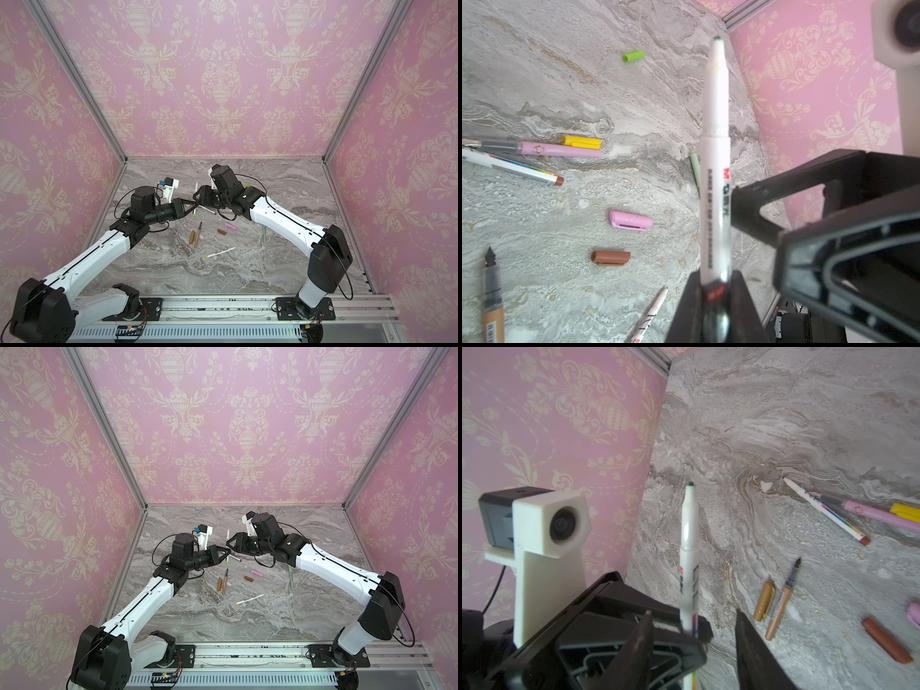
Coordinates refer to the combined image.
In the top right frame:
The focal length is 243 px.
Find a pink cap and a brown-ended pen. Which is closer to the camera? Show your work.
Pink cap: pixel (631, 221), depth: about 30.1 cm
Brown-ended pen: pixel (486, 161), depth: about 21.0 cm
Depths: 21.0 < 30.1
Answer: brown-ended pen
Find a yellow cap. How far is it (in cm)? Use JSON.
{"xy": [580, 142], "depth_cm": 28.0}
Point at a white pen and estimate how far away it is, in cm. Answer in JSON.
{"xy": [715, 157], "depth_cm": 7.9}
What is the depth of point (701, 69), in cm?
57.0
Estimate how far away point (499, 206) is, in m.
0.214
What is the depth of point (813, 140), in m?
0.741
